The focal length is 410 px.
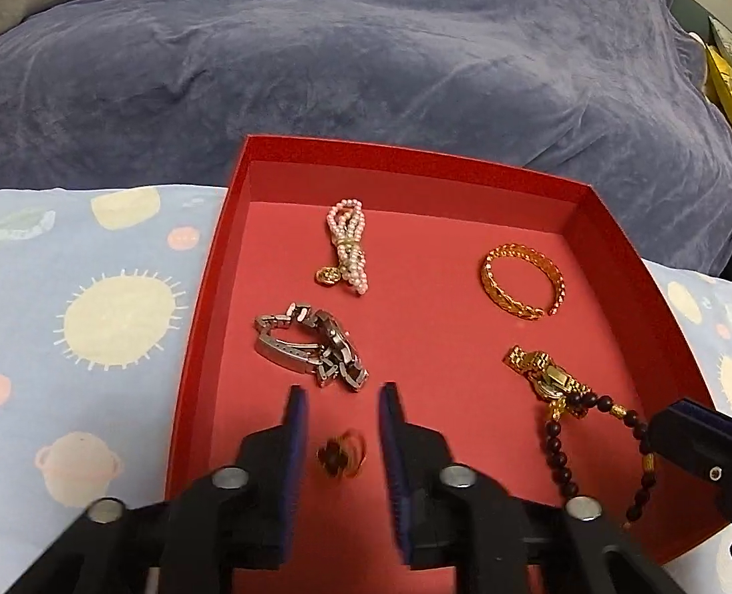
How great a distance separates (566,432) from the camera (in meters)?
0.186

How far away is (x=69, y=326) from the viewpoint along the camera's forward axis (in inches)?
6.66

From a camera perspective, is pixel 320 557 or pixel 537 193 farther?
pixel 537 193

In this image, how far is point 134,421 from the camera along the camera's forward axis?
15.0 centimetres

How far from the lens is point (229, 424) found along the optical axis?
0.525 feet

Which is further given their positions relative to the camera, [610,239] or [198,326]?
[610,239]

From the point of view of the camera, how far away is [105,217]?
0.220 meters

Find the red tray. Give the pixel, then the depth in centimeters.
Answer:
[409, 175], 25.0 centimeters

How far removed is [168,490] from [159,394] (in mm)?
74

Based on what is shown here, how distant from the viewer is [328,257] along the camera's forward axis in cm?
23.3

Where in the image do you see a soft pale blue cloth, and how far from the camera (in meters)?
[8, 349], 0.151 meters

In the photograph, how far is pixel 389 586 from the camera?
12.8 centimetres

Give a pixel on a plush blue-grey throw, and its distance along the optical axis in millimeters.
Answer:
(342, 15), 616 millimeters

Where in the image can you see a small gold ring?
(339, 455)

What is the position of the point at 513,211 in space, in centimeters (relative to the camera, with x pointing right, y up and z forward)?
(10.4, 6.0, 27.5)

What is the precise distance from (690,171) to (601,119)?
300 mm

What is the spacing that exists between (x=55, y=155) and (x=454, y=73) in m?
0.718

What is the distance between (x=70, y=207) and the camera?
0.217m

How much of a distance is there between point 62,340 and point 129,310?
40mm

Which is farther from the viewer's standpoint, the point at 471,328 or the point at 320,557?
the point at 471,328

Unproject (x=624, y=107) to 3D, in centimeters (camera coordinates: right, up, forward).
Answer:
(54.3, 39.2, 67.3)
